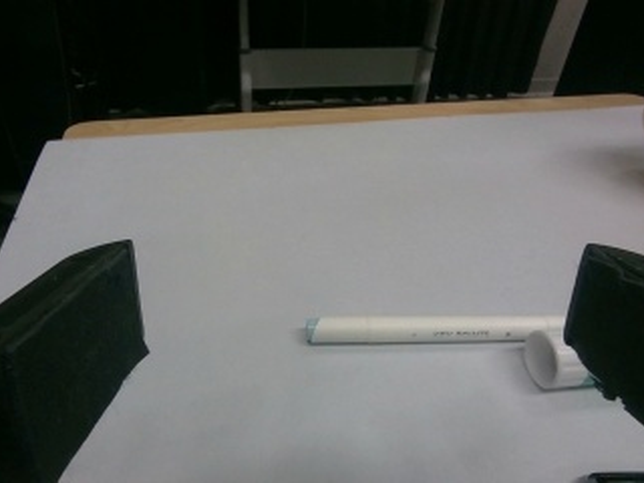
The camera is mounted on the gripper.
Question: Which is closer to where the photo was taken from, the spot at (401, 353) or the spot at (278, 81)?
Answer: spot at (401, 353)

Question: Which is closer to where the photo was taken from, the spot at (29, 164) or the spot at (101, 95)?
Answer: spot at (29, 164)

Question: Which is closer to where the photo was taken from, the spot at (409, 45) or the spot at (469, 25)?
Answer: spot at (409, 45)

